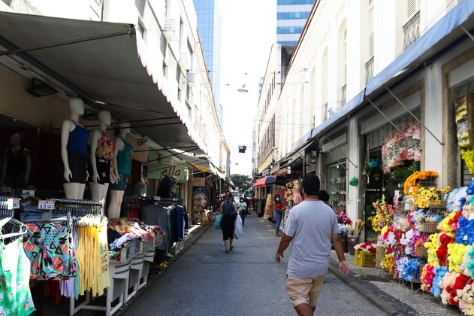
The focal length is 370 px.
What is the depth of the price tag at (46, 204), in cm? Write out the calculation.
Edges: (37, 204), (54, 204)
Physical size ≈ 15.2 cm
Apparent size = 54 - 37 = 17 px
Distance from the camera = focal length × physical size / apparent size = 370 × 15.2 / 17 = 330.8 cm
